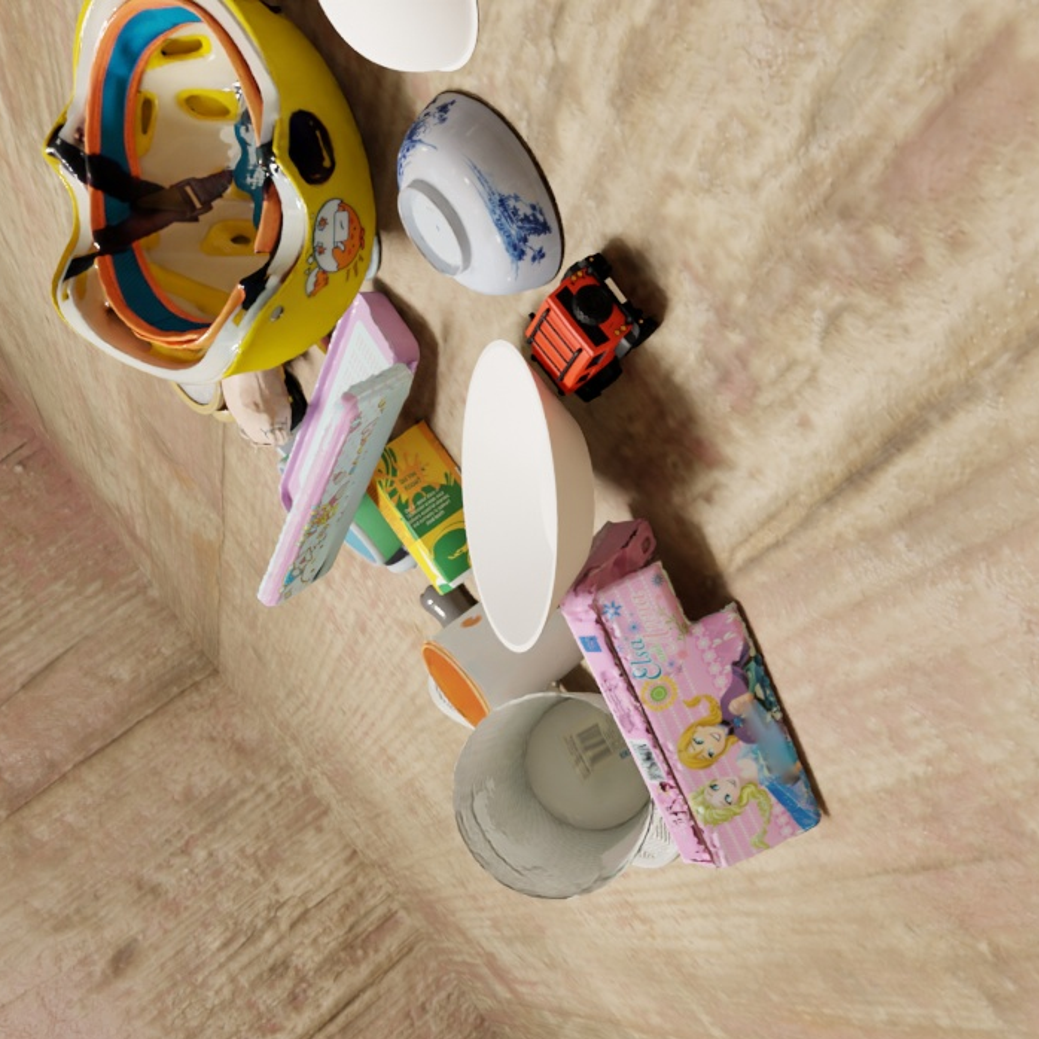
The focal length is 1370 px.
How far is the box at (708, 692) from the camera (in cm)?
83.1
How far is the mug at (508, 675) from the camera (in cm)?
99.7
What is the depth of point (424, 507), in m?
1.006
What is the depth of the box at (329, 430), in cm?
95.9
